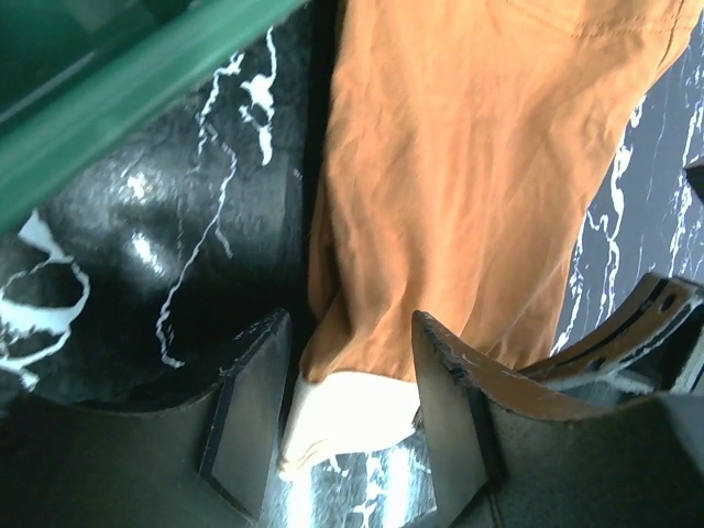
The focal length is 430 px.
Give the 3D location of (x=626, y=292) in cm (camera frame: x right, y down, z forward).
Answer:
(21.2, 1.9, 33.1)

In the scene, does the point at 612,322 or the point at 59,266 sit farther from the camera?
the point at 612,322

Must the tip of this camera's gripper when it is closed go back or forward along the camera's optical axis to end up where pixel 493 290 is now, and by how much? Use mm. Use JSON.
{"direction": "forward", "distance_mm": 54}

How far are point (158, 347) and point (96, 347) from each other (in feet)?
0.06

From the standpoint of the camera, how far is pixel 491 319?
0.669 feet

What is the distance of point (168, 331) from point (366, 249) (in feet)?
0.23

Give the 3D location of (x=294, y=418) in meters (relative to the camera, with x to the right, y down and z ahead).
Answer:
(-0.022, 0.055, 0.155)

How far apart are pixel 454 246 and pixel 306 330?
0.07 m

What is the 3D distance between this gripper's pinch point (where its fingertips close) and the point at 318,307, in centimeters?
1.6

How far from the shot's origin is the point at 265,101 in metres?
0.13

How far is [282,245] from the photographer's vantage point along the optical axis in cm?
14.7

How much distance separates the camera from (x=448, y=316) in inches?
7.33

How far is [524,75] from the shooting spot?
0.19 meters

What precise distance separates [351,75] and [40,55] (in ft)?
0.28

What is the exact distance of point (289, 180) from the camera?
14.5 centimetres

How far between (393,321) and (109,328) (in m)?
0.10

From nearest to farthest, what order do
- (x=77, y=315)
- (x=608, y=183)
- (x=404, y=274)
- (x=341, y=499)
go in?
(x=77, y=315) < (x=404, y=274) < (x=341, y=499) < (x=608, y=183)

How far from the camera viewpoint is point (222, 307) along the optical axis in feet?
0.46

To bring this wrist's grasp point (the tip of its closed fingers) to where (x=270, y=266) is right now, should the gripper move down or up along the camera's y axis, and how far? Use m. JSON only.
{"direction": "up", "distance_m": 0.020}

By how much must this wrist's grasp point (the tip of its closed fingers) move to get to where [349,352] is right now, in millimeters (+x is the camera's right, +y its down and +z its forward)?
(0, 11, 7)

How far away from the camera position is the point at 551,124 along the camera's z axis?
0.20 m

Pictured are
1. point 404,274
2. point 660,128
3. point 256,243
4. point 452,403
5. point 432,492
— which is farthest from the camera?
point 660,128

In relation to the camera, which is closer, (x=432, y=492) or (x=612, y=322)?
(x=612, y=322)

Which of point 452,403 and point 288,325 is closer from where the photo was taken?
point 452,403

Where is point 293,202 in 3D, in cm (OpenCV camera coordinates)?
(-2.1, -2.2, 14.7)

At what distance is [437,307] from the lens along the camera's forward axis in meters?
0.18

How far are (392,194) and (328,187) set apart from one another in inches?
1.04
